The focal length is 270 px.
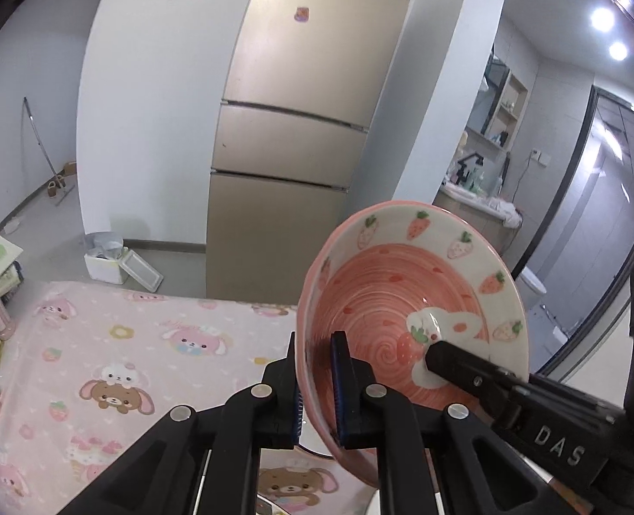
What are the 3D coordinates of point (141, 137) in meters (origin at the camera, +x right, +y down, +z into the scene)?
(-0.932, -0.649, 1.084)

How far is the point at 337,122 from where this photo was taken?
2.766 ft

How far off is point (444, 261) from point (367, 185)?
1.311 meters

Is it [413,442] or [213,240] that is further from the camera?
[213,240]

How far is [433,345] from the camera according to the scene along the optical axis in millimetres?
135

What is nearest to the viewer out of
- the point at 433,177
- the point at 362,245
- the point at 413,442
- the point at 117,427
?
the point at 413,442

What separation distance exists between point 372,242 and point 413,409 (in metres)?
0.078

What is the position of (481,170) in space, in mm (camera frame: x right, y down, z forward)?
(1184, -647, 1583)

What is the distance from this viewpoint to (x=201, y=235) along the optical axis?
5.070ft

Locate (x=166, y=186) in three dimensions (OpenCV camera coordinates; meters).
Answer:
(-0.846, -0.412, 1.293)

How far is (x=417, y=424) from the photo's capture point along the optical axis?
60 mm

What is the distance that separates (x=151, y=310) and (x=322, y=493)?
315mm

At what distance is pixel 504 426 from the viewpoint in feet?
0.215

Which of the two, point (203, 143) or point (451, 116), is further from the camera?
point (203, 143)

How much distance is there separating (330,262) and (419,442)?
0.070 meters

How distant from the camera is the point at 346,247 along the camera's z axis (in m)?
0.113

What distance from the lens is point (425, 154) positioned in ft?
3.453

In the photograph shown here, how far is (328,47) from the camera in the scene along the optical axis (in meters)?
0.664

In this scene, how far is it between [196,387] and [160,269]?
135.5cm

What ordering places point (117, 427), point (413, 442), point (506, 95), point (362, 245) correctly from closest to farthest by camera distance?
point (413, 442) → point (362, 245) → point (117, 427) → point (506, 95)

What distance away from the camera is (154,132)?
3.586 feet

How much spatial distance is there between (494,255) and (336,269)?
86 millimetres
